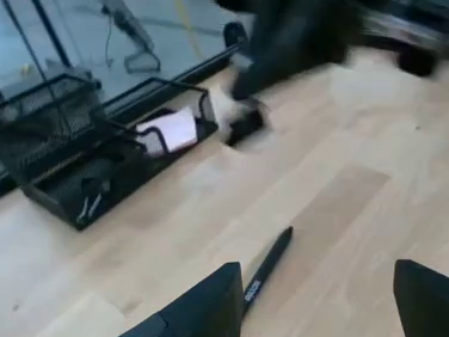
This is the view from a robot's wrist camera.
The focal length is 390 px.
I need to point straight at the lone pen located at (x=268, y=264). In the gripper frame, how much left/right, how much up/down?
Shift 0.020 metres left and 0.093 metres down.
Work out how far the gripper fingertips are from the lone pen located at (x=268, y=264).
I'd put it at 0.201 metres.
